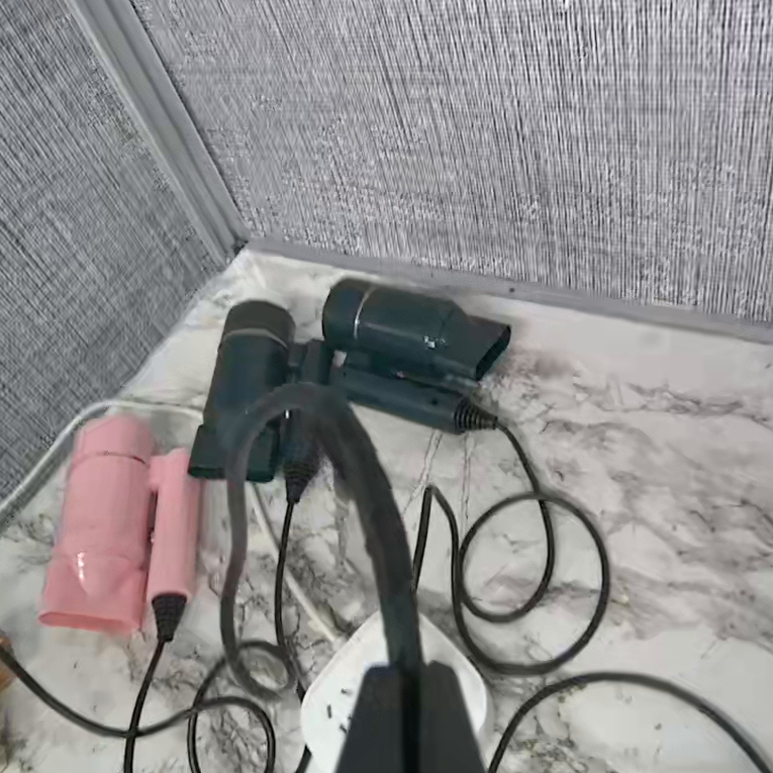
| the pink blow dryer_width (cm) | 10.2 |
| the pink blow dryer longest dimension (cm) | 15.5 |
